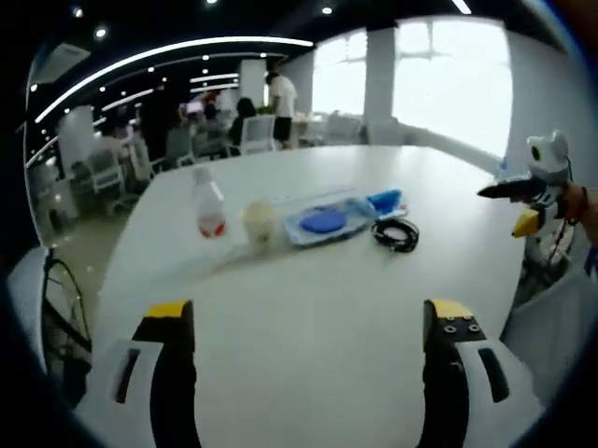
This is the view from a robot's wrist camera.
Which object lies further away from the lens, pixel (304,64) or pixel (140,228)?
Pixel (304,64)
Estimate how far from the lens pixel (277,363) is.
18.6cm
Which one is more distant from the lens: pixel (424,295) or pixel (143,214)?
Pixel (143,214)
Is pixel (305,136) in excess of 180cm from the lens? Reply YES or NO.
YES
